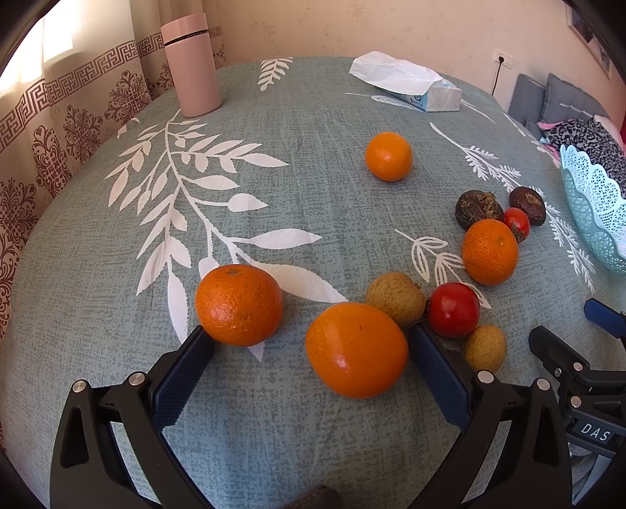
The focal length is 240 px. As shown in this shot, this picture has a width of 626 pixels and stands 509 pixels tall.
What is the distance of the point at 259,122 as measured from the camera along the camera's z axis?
234mm

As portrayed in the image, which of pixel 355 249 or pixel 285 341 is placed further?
pixel 355 249

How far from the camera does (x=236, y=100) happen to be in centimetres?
29.4

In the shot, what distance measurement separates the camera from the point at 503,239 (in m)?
0.10

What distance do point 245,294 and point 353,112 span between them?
0.25m

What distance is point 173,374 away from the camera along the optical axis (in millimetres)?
70

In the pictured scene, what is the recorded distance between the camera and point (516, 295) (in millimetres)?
116

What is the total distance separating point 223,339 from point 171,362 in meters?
0.02

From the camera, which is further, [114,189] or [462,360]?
[114,189]

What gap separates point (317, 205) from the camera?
16.0 cm

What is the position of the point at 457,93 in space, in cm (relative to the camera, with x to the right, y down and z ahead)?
(22.5, -25.1, 25.2)

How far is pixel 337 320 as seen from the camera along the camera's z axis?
0.289 ft

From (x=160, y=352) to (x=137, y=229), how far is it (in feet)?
0.34

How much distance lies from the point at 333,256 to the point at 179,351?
3.70 inches

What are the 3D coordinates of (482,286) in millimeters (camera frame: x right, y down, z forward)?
(108, 18, 122)

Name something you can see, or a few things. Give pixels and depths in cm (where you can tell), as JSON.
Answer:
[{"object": "pink flask", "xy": [191, 65]}, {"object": "smooth orange", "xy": [356, 349], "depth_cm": 7.9}, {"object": "small tomato", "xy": [516, 224], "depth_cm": 12.8}, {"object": "tissue pack", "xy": [407, 82], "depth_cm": 23.9}, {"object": "red tomato", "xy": [453, 309], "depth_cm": 9.4}]

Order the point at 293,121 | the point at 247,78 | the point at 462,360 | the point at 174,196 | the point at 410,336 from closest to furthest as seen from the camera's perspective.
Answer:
the point at 462,360, the point at 410,336, the point at 174,196, the point at 293,121, the point at 247,78

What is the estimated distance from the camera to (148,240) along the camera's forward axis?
0.15 m
